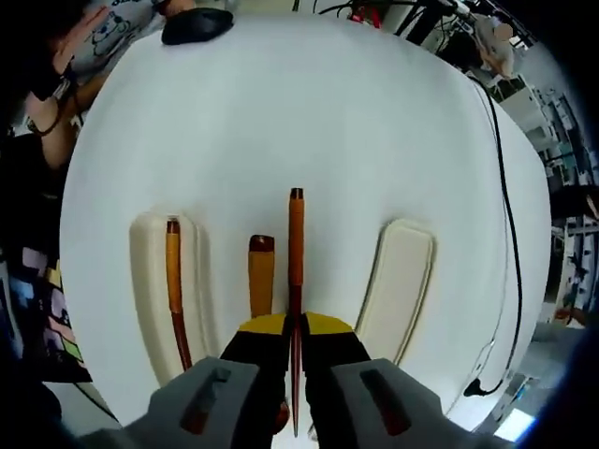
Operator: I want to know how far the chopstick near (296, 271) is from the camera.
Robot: 12 centimeters
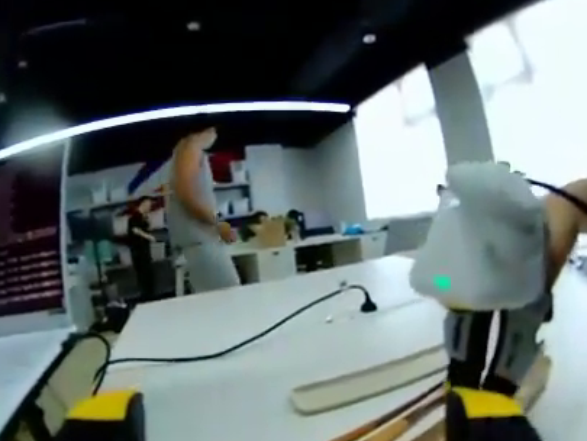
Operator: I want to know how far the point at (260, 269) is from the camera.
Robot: 286 centimeters
